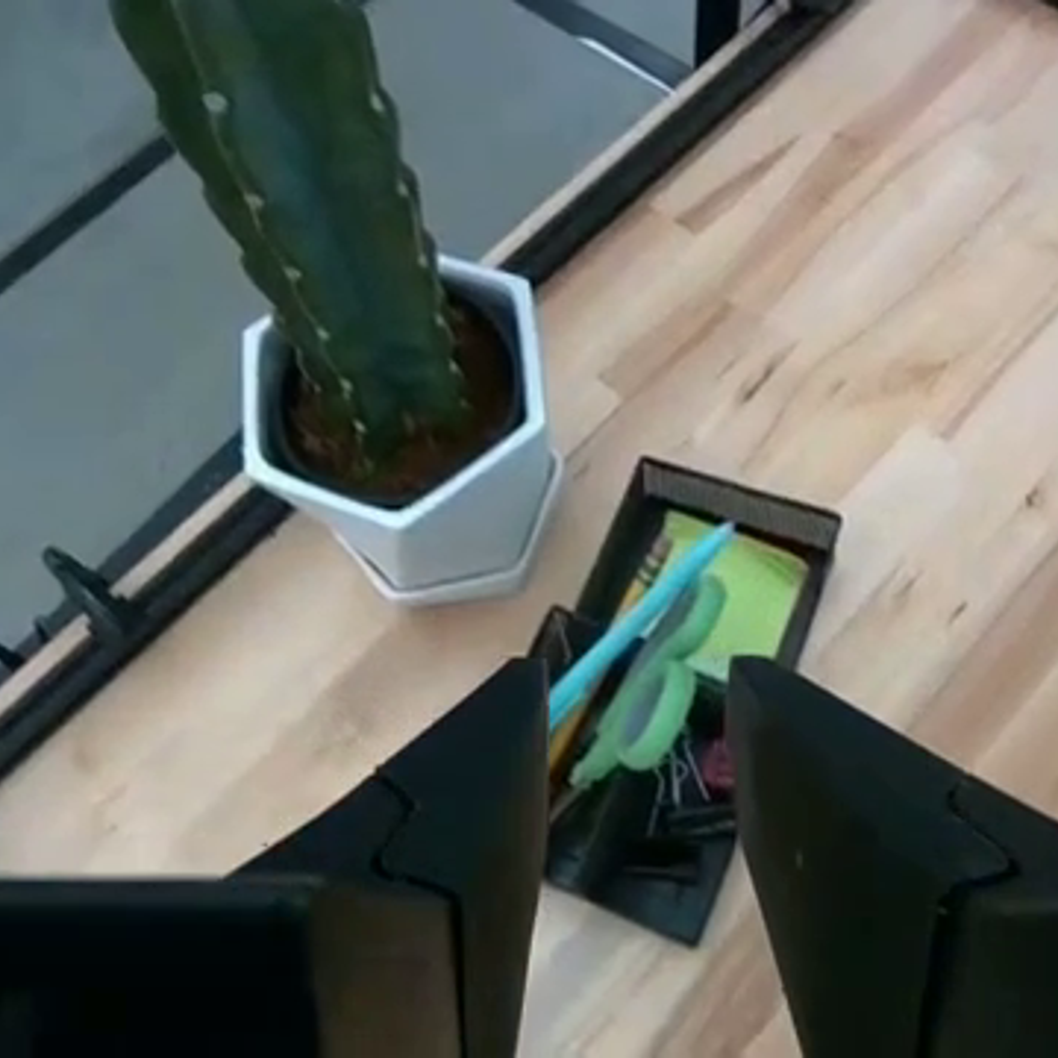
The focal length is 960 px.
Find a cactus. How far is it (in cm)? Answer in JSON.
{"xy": [277, 116], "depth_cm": 27.0}
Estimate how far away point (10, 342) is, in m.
1.779
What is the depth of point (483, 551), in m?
0.463
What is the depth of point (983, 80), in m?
0.622
